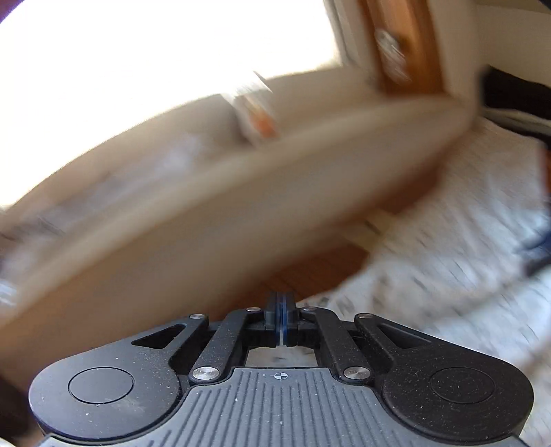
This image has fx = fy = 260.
- the surface at (373, 302) depth estimate: 7 inches
- the surface at (351, 364) depth from viewpoint: 3 inches
- the surface at (238, 370) compared to the surface at (229, 172), nearer: the surface at (238, 370)
- true distance the surface at (201, 35) to the surface at (373, 302): 15 inches
